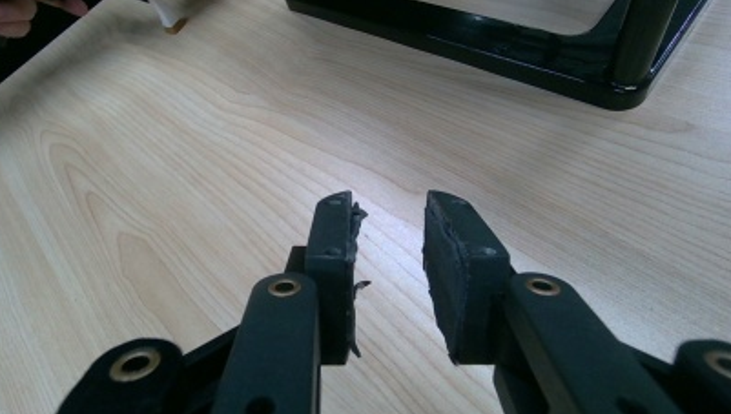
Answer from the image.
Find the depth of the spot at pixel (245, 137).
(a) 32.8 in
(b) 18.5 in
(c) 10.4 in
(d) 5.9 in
(c) 10.4 in
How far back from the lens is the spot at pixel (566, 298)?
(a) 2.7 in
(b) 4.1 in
(a) 2.7 in
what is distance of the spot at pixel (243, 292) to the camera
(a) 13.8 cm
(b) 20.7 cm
(b) 20.7 cm
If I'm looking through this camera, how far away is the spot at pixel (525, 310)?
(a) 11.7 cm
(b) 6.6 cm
(b) 6.6 cm
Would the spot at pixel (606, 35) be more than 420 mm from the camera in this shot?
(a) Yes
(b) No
(b) No
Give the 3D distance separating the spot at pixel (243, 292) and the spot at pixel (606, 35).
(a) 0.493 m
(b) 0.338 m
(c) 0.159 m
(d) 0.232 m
(d) 0.232 m
